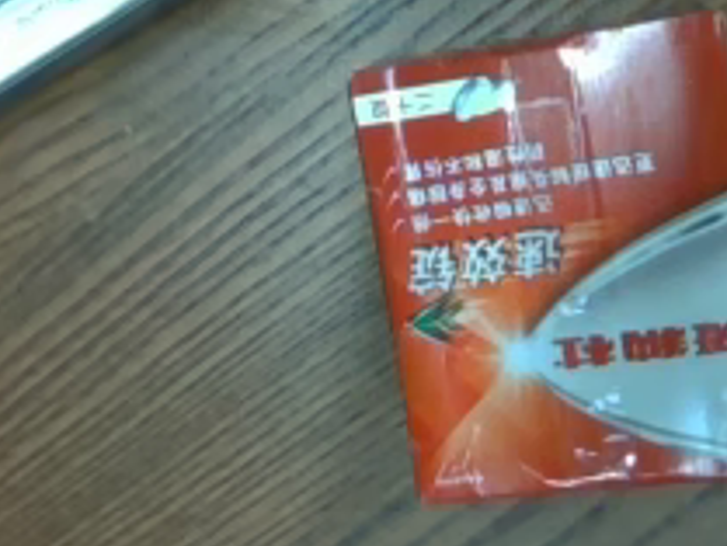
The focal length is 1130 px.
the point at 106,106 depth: 253 mm
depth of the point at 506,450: 225 mm
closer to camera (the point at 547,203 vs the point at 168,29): the point at 547,203
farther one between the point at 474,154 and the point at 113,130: the point at 113,130
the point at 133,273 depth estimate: 260 mm
